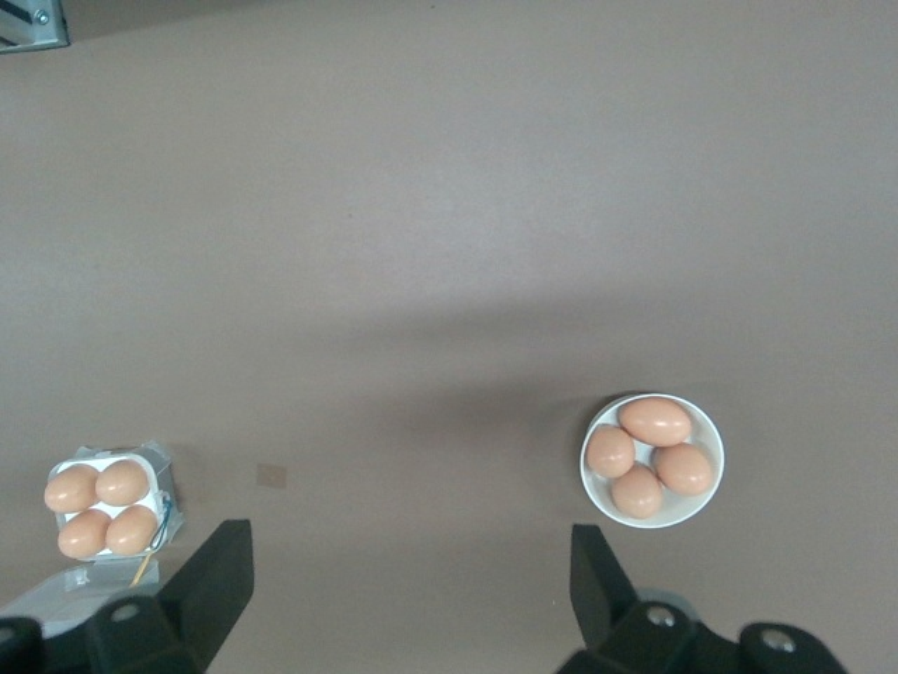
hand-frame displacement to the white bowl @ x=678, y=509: Right: 21 centimetres / down: 12 centimetres / forward: 29 centimetres.
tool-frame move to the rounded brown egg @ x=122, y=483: Left: 29 centimetres / down: 11 centimetres / forward: 32 centimetres.
